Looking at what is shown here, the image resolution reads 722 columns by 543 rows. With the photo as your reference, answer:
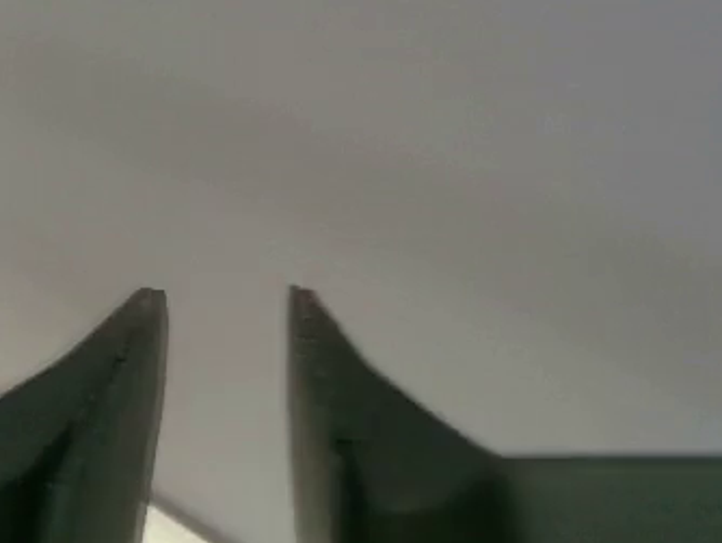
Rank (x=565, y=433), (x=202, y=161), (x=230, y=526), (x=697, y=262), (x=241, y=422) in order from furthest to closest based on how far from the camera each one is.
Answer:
1. (x=230, y=526)
2. (x=241, y=422)
3. (x=202, y=161)
4. (x=565, y=433)
5. (x=697, y=262)

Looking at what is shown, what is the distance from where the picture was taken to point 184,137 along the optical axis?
503 mm

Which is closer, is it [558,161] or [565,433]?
[558,161]

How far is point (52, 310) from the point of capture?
668 mm

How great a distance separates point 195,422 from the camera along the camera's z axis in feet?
2.085

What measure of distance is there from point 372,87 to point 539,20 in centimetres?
9.1

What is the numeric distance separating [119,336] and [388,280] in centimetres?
35.7

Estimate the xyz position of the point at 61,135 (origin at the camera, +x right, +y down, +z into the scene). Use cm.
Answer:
(-20.8, -9.4, 56.4)

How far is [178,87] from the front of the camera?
0.486 m

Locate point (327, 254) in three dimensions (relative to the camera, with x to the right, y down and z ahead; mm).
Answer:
(-20, -10, 486)

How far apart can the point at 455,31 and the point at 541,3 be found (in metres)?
0.042

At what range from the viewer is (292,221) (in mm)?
489

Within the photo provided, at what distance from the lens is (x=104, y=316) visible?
2.076 feet

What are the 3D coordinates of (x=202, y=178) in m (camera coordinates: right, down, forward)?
(-0.098, -0.057, 0.511)

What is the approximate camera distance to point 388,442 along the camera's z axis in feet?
0.279

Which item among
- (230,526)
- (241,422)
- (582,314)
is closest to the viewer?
(582,314)

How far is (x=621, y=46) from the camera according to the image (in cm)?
35.1

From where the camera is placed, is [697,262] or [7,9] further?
[7,9]

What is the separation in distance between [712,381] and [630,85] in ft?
0.462

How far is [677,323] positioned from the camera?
398mm

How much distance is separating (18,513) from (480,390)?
1.392 feet

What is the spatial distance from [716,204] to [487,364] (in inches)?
5.87
